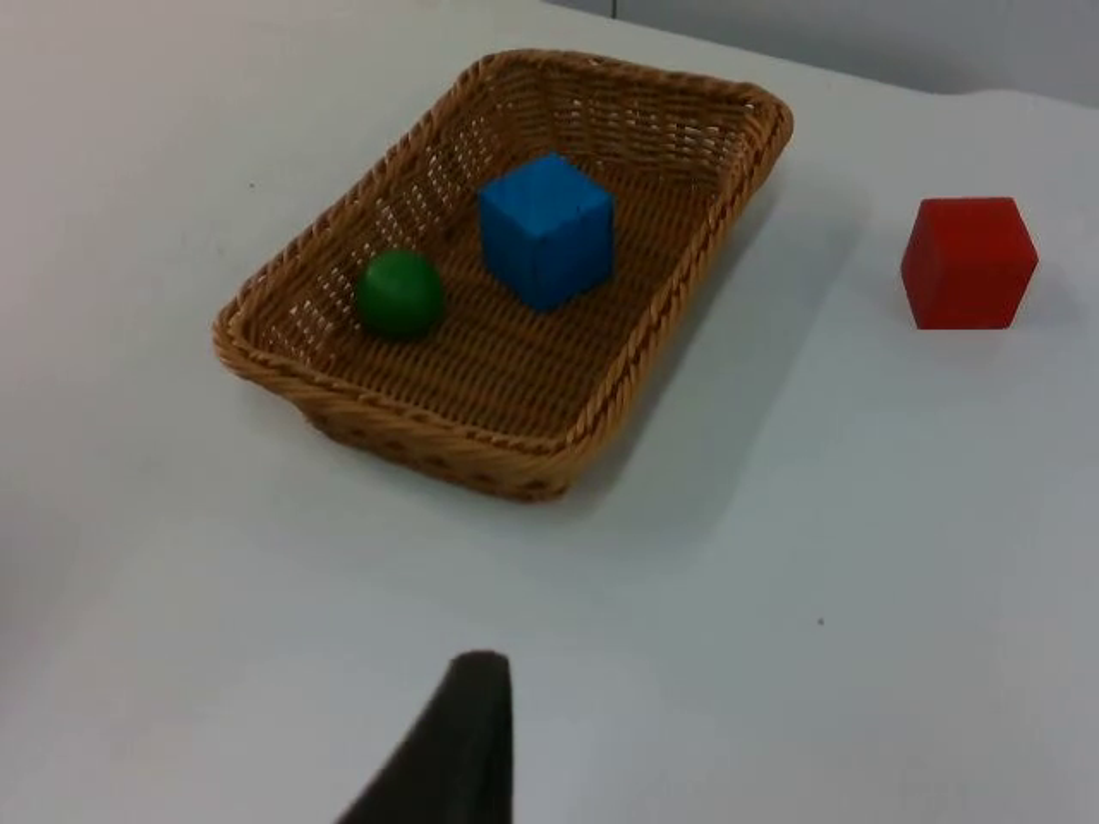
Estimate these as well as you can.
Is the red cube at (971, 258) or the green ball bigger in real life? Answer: red cube
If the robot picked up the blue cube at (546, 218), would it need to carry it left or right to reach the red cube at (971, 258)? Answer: right
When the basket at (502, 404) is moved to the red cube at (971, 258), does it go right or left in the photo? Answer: right
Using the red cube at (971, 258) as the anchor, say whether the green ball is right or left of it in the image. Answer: left
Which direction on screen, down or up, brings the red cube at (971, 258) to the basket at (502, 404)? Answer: down
